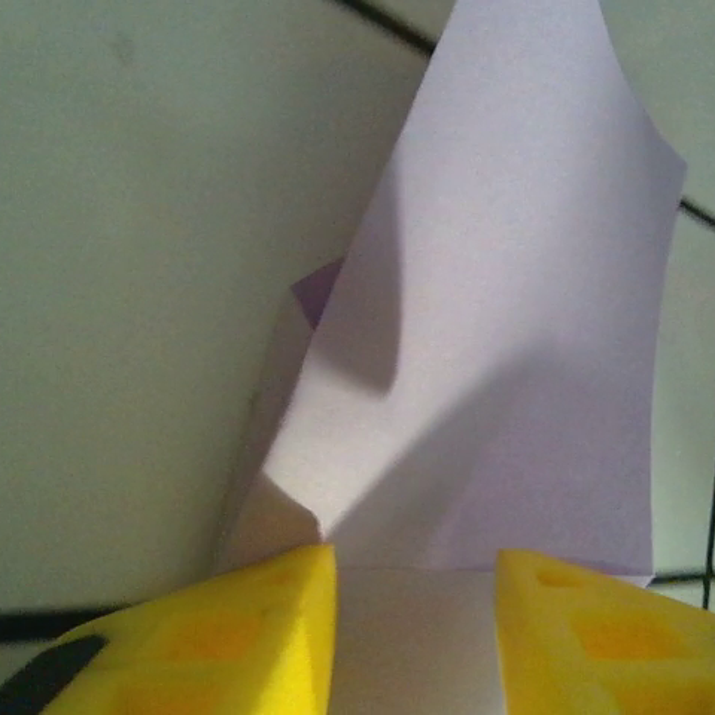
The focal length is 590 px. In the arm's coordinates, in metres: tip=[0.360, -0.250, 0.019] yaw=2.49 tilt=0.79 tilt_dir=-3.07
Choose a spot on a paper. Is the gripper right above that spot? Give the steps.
Paper: at (511, 328)
Where the gripper would land: (376, 559)
Gap right in the picture: about 0.032 m
Gap up in the picture: about 0.042 m
Picture right, in the arm's axes = (cos(yaw), sin(yaw)) = (cos(2.49), sin(2.49)) = (-0.795, 0.606)
Picture up, in the arm's axes = (-sin(yaw), cos(yaw)) = (-0.606, -0.795)
Move = gap right * picture right + gap up * picture up = 0.032 * (-0.795, 0.606) + 0.042 * (-0.606, -0.795) = (-0.051, -0.014) m
New position = tip + move = (0.360, -0.250) + (-0.051, -0.014) = (0.309, -0.264) m
Distance to move = sqrt((-0.051)^2 + (-0.014)^2) = 0.053 m
Lined up (within 0.02 m)? 0.053 >= 0.02, so no
